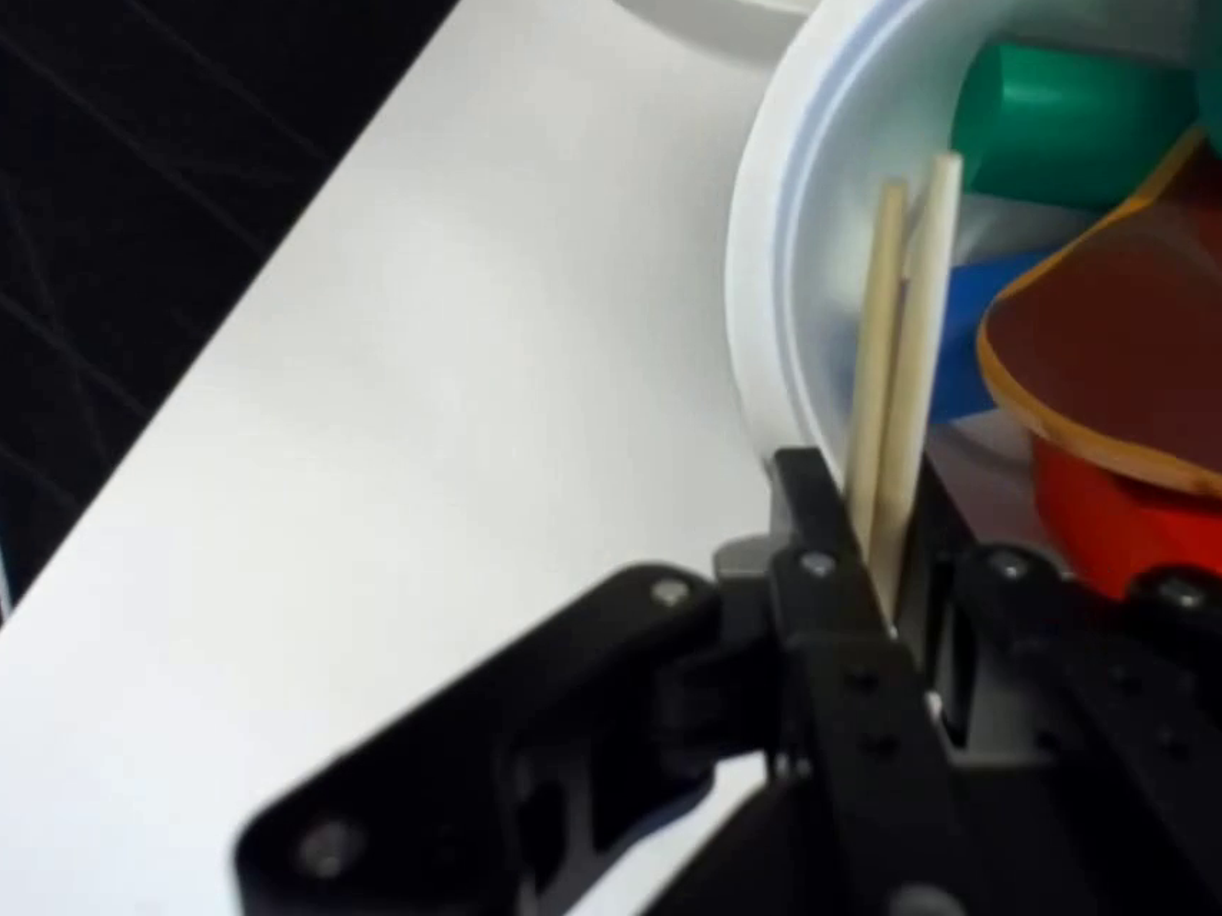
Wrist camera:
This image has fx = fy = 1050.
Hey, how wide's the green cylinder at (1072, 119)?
2.9 centimetres.
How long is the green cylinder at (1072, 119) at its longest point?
4.0 centimetres.
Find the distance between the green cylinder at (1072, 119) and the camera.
19.7 centimetres.
